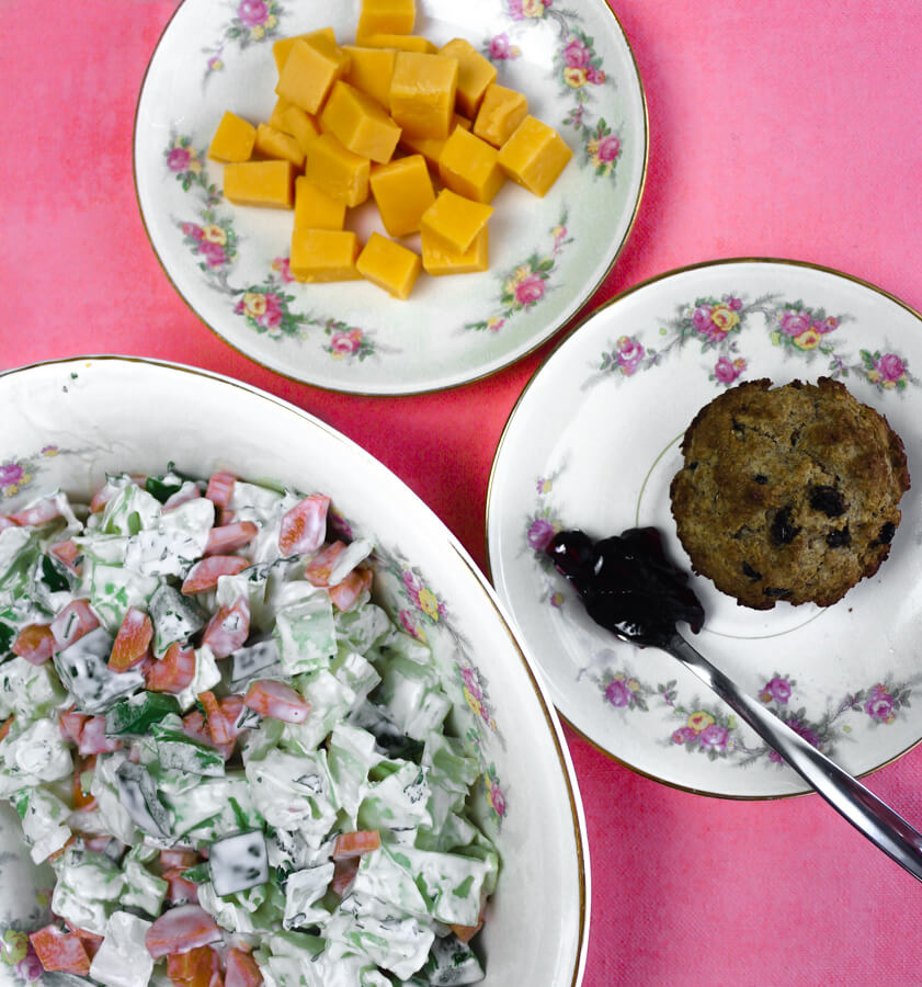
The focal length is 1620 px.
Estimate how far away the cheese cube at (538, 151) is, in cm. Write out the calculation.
Endpoints: (554, 130), (515, 182)
True size ≈ 1.9 cm
Size in pixels = sqrt((554 - 515)^2 + (182 - 130)^2) = 65 px
Depth = focal length * true size / size in pixels = 1620 * 1.9 / 65 = 47.4 cm
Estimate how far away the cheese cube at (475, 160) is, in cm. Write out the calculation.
Endpoints: (441, 148), (501, 187)
True size ≈ 2.1 cm
Size in pixels = sqrt((501 - 441)^2 + (187 - 148)^2) = 72 px
Depth = focal length * true size / size in pixels = 1620 * 2.1 / 72 = 47.2 cm
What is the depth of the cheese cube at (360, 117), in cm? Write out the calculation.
Endpoints: (324, 104), (396, 147)
True size ≈ 2.5 cm
Size in pixels = sqrt((396 - 324)^2 + (147 - 104)^2) = 84 px
Depth = focal length * true size / size in pixels = 1620 * 2.5 / 84 = 48.2 cm
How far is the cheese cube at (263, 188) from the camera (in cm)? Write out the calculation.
Endpoints: (223, 185), (293, 185)
True size ≈ 2.1 cm
Size in pixels = 293 - 223 = 70 px
Depth = focal length * true size / size in pixels = 1620 * 2.1 / 70 = 48.6 cm
